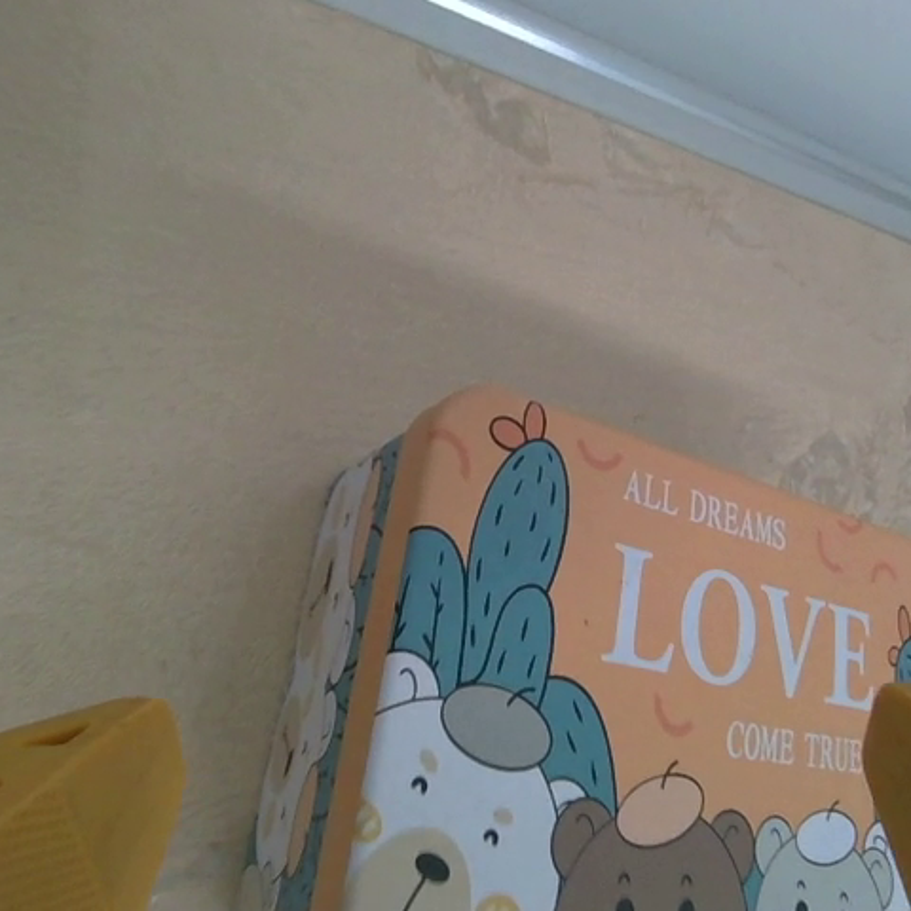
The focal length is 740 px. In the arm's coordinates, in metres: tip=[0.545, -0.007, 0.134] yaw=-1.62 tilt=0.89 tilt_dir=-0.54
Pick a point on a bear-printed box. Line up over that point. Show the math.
Bear-printed box: at (594, 655)
Where the gripper would land: (402, 708)
Offset right in the picture ≈ 0.040 m
Offset up in the picture ≈ 0.009 m
Picture right, in the arm's axes = (cos(yaw), sin(yaw)) = (cos(-1.62), sin(-1.62)) = (-0.049, -0.999)
Picture up, in the arm's axes = (-sin(yaw), cos(yaw)) = (0.999, -0.049)
Move = offset right × picture right + offset up × picture up = 0.040 × (-0.049, -0.999) + 0.009 × (0.999, -0.049) = (0.007, -0.040) m
Goal = tip + move = (0.545, -0.007) + (0.007, -0.040) = (0.552, -0.047) m
Length of the move = √(0.007² + (-0.040)²) = 0.041 m
Lined up already (within 0.02 m)? 0.041 ≥ 0.02, so no
